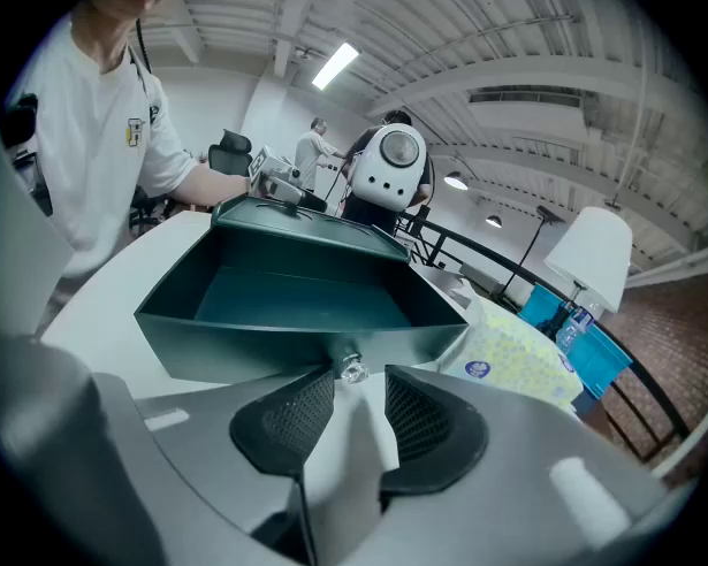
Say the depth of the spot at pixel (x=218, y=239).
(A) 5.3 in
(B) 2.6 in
A

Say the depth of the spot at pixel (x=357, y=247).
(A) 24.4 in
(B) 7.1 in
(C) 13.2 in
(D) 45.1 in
B

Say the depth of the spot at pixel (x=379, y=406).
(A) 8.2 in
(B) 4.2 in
B

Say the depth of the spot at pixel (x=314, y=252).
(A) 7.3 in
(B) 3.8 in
A

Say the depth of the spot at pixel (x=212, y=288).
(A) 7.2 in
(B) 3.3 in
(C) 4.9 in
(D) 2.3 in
C

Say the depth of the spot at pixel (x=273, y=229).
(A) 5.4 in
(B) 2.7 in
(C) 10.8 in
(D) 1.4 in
A

